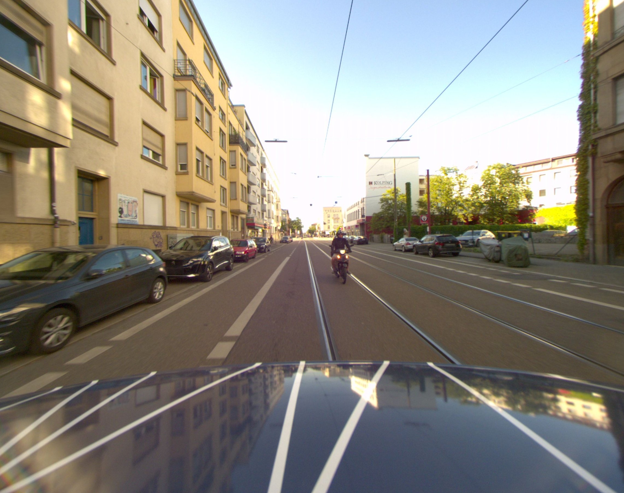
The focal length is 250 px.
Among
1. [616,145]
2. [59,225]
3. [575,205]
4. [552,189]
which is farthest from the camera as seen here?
[552,189]

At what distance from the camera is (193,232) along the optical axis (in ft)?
53.2

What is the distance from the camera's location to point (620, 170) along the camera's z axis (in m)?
10.2

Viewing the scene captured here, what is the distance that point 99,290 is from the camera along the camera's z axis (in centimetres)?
422

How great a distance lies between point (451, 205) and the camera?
151ft

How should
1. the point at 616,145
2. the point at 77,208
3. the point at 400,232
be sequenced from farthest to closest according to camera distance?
the point at 400,232, the point at 616,145, the point at 77,208

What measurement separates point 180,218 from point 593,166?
20.7 m

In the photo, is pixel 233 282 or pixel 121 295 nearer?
pixel 121 295

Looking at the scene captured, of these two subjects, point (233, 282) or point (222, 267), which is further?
point (222, 267)

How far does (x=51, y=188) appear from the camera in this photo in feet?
22.7

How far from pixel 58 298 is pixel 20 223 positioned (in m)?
4.86

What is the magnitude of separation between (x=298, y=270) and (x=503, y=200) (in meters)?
47.7

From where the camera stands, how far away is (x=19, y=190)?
242 inches

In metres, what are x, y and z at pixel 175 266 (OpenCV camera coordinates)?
(-4.46, 0.65, 7.94)

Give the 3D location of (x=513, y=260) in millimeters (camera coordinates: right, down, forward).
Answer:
(8806, 607, 11298)

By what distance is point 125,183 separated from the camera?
32.8ft

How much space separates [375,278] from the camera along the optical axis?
945 centimetres

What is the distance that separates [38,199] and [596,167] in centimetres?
2042

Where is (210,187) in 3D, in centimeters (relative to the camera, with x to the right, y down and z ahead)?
(-700, -406, 1667)

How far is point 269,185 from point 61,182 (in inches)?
1871

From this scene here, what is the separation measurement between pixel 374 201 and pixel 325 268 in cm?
4165

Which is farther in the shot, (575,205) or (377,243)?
(377,243)

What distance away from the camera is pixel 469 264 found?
44.9 ft
